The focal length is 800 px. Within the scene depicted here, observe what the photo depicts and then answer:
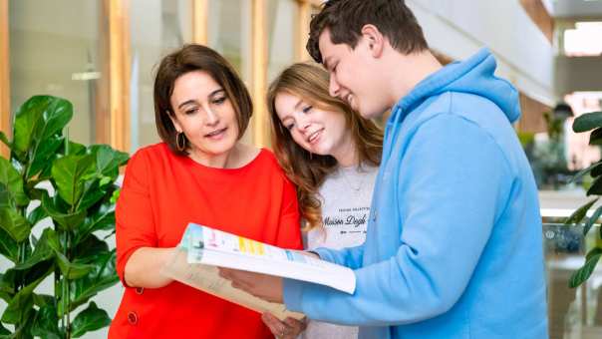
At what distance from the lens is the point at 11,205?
273cm

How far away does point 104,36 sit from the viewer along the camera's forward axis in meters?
5.15

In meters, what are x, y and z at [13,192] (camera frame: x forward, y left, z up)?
(2.70, 0.97, -0.08)

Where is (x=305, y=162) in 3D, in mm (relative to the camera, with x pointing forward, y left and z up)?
(2447, -14, 23)

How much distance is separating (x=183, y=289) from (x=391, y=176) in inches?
36.1

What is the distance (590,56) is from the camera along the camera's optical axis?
7484 millimetres

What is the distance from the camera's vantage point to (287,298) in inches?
58.2

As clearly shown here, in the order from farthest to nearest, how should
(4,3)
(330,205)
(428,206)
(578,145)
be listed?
(578,145) > (4,3) > (330,205) > (428,206)

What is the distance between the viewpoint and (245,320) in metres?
2.23

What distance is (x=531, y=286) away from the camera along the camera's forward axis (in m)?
1.48

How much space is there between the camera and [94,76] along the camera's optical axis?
5.02 m

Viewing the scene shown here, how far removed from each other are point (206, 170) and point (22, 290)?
0.88 m

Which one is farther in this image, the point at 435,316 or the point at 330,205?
the point at 330,205

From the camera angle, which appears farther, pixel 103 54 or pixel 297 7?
pixel 297 7

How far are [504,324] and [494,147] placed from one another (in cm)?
33

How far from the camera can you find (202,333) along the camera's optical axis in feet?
7.18

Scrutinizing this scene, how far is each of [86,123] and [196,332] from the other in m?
3.02

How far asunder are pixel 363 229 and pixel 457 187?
106cm

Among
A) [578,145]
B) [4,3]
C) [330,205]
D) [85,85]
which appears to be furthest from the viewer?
[578,145]

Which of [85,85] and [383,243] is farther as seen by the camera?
[85,85]

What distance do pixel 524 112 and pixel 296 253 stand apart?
7.52 metres

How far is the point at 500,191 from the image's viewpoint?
1402 millimetres

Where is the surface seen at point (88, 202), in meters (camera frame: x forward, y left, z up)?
(2.75, 0.73, -0.11)
